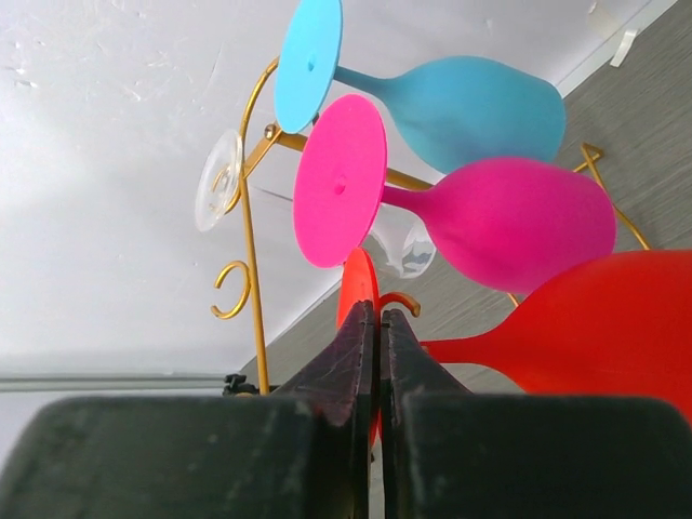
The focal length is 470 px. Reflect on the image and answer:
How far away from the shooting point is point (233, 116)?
49.4cm

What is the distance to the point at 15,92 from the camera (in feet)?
1.440

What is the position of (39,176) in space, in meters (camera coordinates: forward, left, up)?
(0.530, 0.327, 0.089)

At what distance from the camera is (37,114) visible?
461mm

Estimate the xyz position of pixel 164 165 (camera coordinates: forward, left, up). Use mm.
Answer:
(542, 201, 105)

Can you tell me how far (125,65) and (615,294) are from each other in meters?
0.441

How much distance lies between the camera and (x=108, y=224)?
61.5cm

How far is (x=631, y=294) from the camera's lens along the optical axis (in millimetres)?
131

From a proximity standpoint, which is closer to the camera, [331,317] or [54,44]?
[54,44]

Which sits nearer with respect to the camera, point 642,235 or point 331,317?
point 642,235

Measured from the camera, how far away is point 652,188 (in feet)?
1.300

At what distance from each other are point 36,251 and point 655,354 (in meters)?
0.714

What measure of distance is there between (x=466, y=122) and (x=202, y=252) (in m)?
0.517

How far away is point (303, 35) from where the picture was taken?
0.244 metres

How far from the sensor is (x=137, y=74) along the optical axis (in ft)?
1.436

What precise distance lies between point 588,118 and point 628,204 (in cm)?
10.7

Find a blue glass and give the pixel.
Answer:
[468, 108]

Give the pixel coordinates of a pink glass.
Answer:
(517,222)

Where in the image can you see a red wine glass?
[674, 335]
